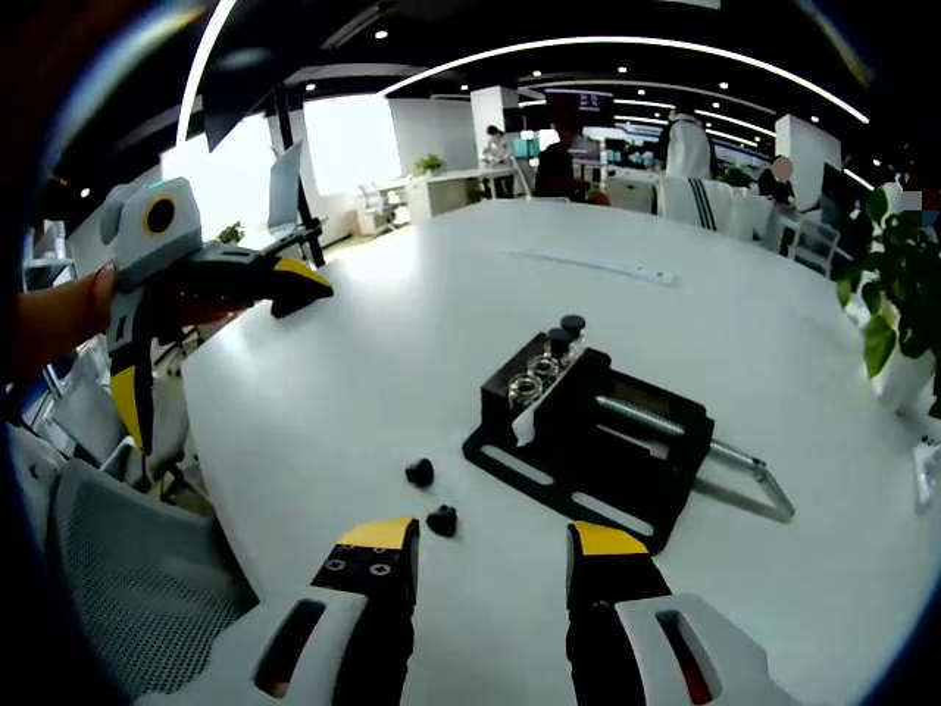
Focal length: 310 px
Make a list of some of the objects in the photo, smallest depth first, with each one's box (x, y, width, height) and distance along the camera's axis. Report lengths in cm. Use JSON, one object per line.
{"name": "small black cap", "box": [426, 504, 31, 33], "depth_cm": 16.6}
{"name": "small black cap", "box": [404, 457, 30, 30], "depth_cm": 19.3}
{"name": "small black cap", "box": [547, 328, 26, 29], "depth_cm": 20.1}
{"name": "small black cap", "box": [560, 315, 25, 23], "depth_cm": 21.3}
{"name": "computer monitor", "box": [268, 140, 35, 89], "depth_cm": 58.7}
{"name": "white desk", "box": [604, 166, 56, 47], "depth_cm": 212.5}
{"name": "computer monitor", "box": [503, 106, 48, 28], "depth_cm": 278.0}
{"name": "computer monitor", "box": [513, 137, 27, 22], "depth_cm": 318.5}
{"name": "green potted plant", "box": [415, 153, 31, 23], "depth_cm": 370.2}

